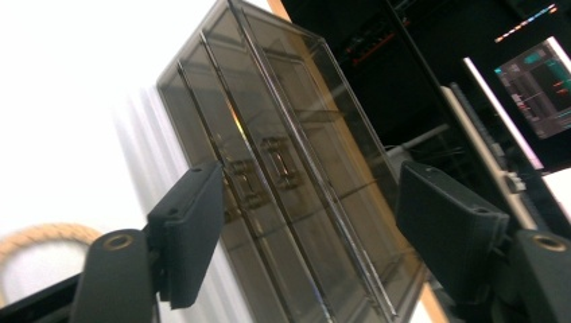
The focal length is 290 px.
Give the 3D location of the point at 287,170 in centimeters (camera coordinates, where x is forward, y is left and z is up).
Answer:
(18.0, -0.2, -0.5)

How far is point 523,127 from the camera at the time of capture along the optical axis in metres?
1.340

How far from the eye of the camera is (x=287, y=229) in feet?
0.609

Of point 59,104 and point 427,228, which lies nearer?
point 427,228

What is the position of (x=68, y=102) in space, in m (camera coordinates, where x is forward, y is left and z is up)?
(0.192, 0.143, 0.039)

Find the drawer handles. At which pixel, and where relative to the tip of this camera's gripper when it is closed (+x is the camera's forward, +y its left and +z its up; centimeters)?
(283, 164), offset (6.9, 1.0, 0.4)

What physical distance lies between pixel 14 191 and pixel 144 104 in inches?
4.20

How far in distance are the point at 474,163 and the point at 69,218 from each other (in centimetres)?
118.7

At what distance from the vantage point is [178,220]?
6.6 centimetres

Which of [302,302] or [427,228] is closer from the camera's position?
[427,228]

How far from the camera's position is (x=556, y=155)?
1.272 metres

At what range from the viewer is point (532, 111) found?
131.9cm

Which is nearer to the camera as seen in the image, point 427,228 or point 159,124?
point 427,228

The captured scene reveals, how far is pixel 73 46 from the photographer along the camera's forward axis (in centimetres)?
21.3

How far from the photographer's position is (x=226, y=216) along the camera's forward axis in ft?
0.711

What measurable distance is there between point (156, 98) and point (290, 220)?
6.11 inches

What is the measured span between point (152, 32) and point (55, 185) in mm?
176

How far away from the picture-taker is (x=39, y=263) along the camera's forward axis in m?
0.146
